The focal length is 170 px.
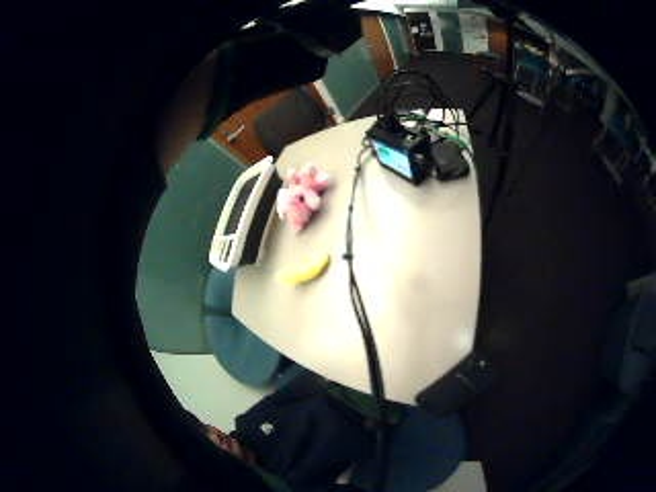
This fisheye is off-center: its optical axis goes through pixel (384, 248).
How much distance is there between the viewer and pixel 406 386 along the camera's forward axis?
0.226 metres

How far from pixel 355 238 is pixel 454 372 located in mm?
326

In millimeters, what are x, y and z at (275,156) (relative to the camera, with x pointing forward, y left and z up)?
(1006, 853, 715)

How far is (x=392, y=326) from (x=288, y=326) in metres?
0.239

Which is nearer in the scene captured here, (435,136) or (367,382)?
(367,382)

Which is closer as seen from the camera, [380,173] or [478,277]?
[478,277]

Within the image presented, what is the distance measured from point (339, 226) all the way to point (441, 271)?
0.235m

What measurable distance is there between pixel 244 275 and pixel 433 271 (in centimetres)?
54.0

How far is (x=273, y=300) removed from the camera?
34.5 centimetres

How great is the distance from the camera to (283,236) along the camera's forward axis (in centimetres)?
40.3

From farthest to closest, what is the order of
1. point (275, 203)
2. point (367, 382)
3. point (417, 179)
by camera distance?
1. point (275, 203)
2. point (417, 179)
3. point (367, 382)

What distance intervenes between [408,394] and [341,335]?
0.168 m

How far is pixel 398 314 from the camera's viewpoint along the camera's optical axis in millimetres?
276

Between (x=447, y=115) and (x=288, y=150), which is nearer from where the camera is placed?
(x=447, y=115)

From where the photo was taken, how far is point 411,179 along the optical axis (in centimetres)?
32.7

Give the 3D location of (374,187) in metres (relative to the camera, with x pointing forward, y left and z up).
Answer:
(0.379, 0.025, 0.142)

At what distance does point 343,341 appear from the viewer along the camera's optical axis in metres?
0.277

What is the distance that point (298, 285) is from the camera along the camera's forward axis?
34.2cm

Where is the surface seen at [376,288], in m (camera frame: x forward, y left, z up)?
(0.302, 0.015, -0.073)

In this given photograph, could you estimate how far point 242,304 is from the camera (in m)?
0.368

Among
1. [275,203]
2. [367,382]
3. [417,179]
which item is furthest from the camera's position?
[275,203]

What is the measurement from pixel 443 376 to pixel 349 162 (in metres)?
0.543

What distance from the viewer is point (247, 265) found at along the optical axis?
0.411m
